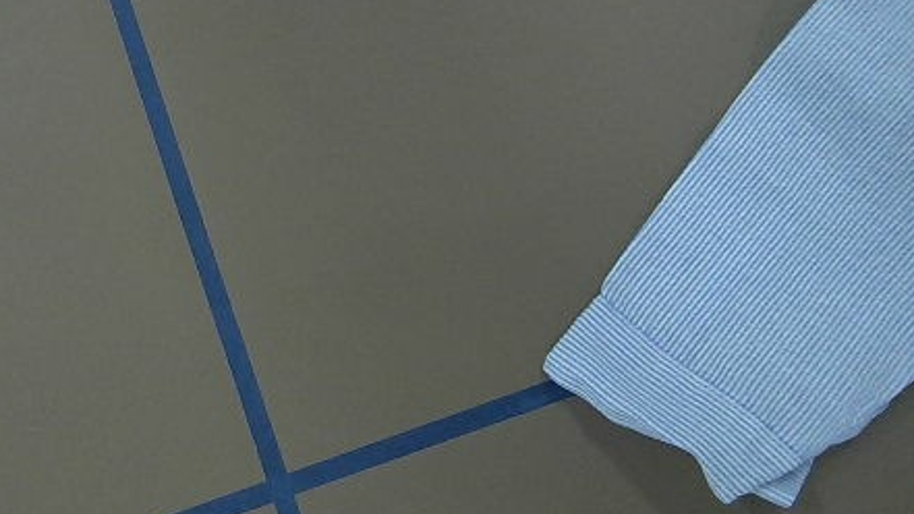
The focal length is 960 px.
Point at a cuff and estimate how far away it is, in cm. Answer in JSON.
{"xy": [604, 361], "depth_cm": 42.2}
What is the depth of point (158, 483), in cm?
44.4
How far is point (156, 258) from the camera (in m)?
0.458
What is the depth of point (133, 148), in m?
0.467
